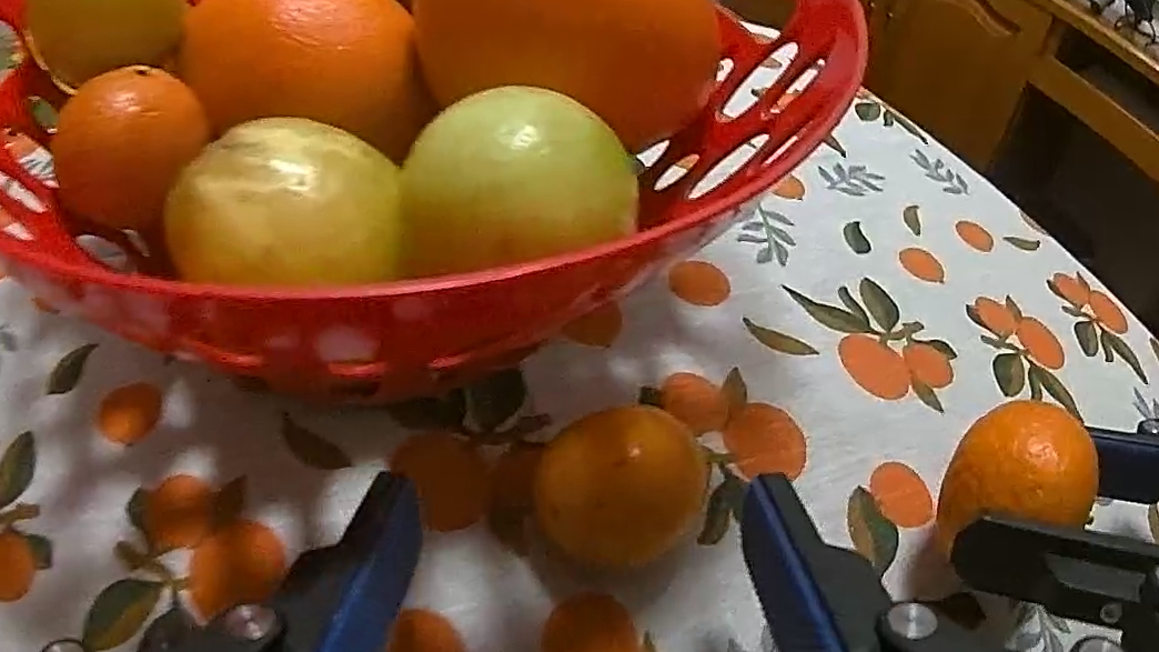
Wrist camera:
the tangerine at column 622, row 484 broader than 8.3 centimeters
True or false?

false

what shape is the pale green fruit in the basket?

it's roundish, like a slightly squashed ball.

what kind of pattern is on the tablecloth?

it has a print of orange fruits and leaves on a white background.

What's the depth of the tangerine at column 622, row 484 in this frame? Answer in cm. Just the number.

13

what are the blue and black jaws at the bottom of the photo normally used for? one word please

gripping

